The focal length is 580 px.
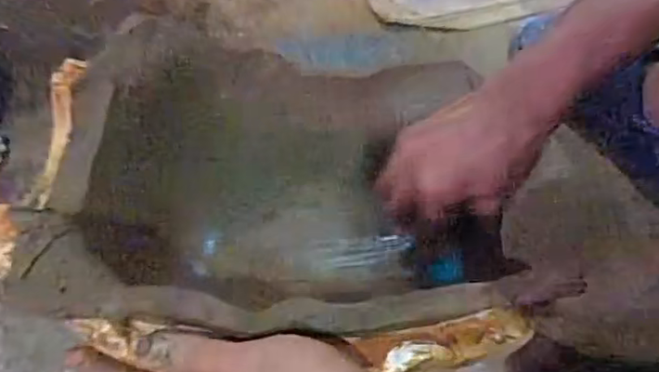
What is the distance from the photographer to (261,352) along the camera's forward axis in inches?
10.74

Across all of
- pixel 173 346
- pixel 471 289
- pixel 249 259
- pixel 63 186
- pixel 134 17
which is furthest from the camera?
pixel 134 17

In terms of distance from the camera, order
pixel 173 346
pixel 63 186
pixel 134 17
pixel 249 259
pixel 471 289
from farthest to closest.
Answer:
pixel 134 17, pixel 249 259, pixel 63 186, pixel 471 289, pixel 173 346

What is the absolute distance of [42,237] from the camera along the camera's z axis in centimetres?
31.4

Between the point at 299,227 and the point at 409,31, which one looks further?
the point at 409,31

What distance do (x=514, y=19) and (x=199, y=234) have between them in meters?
0.464

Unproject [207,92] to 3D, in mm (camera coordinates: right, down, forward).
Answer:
(-102, -77, 479)

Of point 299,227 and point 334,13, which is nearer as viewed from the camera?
point 299,227

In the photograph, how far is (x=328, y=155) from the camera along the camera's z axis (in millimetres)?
511

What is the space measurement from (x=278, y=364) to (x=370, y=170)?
27.1 cm

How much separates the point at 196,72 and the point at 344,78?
0.407 feet

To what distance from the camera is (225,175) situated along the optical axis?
0.493 metres

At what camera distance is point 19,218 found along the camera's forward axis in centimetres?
33.8

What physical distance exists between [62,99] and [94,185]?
68mm

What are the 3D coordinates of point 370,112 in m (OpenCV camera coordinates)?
(0.035, -0.063, 0.505)

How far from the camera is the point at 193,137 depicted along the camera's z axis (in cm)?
48.4

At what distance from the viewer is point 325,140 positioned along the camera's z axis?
50.9cm

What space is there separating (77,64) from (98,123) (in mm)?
46

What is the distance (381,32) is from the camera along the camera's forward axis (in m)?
0.681

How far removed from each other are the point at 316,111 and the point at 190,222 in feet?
0.469

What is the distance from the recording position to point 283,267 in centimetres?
48.7

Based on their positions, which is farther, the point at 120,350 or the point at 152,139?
the point at 152,139

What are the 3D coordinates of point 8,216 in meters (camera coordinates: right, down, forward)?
(-0.190, 0.018, 0.336)
